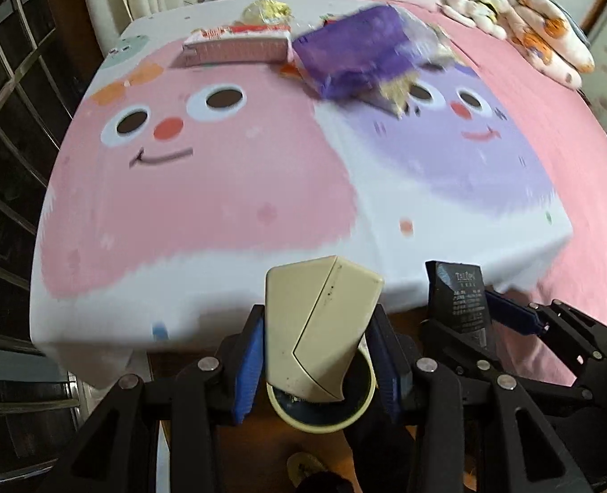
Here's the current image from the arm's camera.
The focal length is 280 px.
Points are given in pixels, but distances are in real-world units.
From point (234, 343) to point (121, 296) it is 15.0 centimetres.
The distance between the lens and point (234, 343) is 9.4 centimetres.
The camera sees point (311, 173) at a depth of 23.6 centimetres.
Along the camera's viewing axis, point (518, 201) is 25.4 centimetres out.
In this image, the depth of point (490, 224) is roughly 23.7 centimetres.
